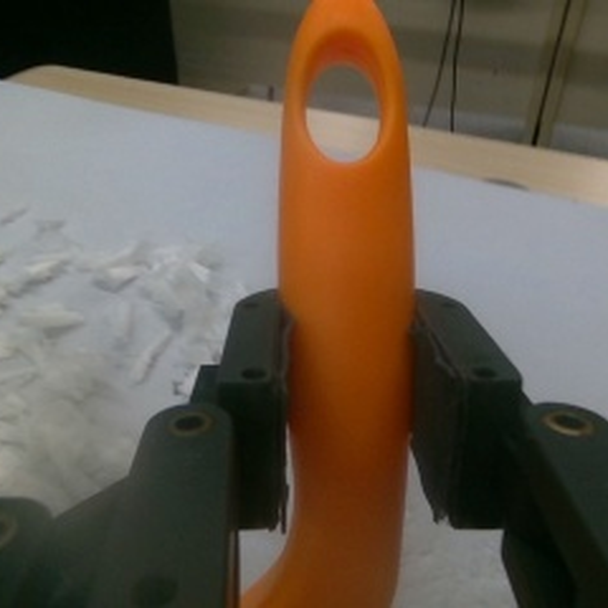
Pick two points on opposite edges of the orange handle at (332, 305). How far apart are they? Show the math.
True size ≈ 2.0 cm
Edges: (283, 301), (411, 312)
Size in the image = √((411 − 283)² + (312 − 301)²) = 128 px
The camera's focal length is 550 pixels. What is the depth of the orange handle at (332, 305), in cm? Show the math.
Distance from the camera = focal length × true size / size in the image = 550 × 2.0 / 128 = 8.6 cm
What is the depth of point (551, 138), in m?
1.37
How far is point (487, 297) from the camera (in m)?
0.27
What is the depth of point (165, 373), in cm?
24.1
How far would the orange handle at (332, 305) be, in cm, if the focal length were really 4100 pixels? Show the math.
Distance from the camera = focal length × true size / size in the image = 4100 × 2.0 / 128 = 64.1 cm
